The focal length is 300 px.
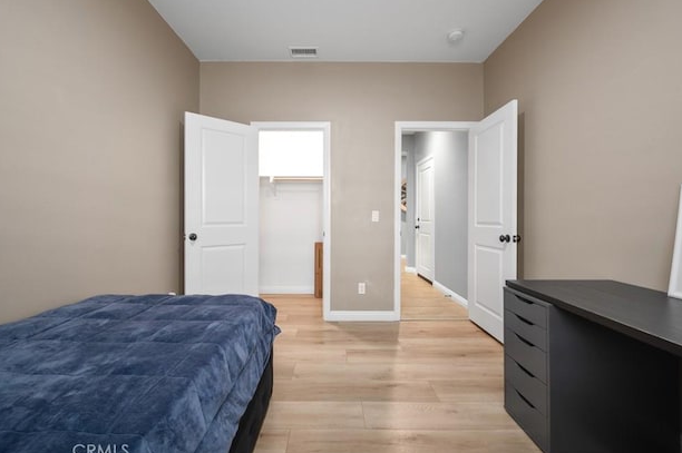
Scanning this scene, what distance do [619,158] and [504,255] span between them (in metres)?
1.04

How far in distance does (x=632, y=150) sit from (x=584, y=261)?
0.70 meters

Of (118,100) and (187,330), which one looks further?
(118,100)

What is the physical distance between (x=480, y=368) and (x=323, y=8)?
3028mm

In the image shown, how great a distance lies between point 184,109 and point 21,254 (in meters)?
1.98

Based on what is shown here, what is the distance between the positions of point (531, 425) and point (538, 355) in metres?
0.38

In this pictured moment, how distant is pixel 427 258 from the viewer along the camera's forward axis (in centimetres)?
551

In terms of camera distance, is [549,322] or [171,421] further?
[549,322]

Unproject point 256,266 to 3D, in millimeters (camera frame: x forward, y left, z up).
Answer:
(3154, 882, -419)

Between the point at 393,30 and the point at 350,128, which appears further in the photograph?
the point at 350,128

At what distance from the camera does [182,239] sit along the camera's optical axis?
2925 millimetres

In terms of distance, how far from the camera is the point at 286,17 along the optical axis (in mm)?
2488

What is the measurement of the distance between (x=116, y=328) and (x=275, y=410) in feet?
3.24

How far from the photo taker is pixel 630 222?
159cm

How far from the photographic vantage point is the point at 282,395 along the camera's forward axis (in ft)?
6.14

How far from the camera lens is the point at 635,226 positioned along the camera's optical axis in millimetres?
1563

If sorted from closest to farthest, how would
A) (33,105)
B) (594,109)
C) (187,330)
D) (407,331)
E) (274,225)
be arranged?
(187,330) < (33,105) < (594,109) < (407,331) < (274,225)

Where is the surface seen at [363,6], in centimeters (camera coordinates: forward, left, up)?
(235, -18, 175)

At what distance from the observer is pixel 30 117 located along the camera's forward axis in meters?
1.46

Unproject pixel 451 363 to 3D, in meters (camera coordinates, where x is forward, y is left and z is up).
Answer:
(2.27, -0.84, -1.04)

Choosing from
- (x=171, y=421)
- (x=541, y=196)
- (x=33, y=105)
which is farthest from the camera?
(x=541, y=196)

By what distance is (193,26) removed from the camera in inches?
104

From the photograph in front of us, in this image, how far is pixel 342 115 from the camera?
3.23m
